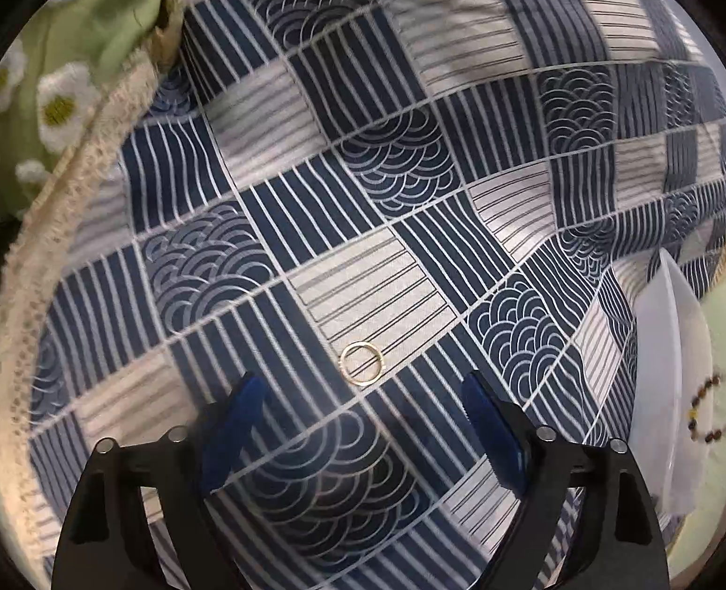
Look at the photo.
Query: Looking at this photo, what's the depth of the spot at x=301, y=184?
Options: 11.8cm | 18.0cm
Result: 18.0cm
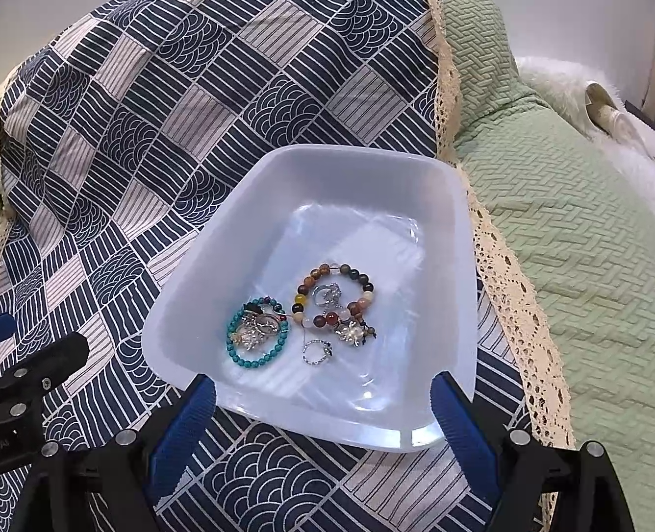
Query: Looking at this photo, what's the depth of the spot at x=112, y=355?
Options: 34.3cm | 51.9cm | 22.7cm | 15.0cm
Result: 22.7cm
